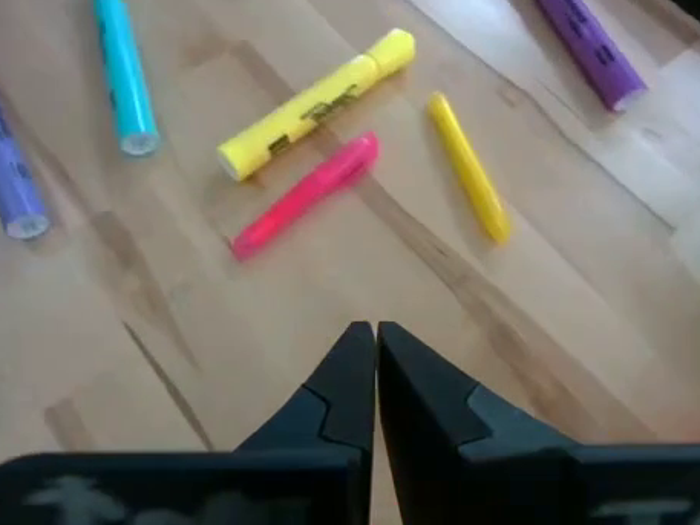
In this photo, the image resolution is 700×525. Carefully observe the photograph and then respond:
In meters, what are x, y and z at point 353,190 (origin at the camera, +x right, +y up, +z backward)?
(0.001, 0.034, -0.239)

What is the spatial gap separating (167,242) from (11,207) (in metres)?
0.065

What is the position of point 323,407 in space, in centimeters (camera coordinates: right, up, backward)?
(-0.4, -2.0, -6.7)

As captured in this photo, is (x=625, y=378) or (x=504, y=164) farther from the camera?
(x=504, y=164)

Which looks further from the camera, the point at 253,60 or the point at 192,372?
the point at 253,60

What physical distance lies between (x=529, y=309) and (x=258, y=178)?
13.9 centimetres

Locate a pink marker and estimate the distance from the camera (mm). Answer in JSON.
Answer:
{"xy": [305, 196], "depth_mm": 227}

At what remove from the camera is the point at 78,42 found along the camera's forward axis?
0.259 meters

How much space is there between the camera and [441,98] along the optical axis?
0.836ft

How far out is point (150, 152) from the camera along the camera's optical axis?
0.238 metres

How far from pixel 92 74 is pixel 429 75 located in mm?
177

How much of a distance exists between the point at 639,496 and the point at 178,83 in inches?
10.54

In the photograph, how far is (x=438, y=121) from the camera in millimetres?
253

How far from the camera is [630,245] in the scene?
0.789 feet

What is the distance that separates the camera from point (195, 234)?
0.735ft

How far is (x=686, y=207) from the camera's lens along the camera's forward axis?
0.825 ft

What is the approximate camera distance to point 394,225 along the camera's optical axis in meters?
0.234
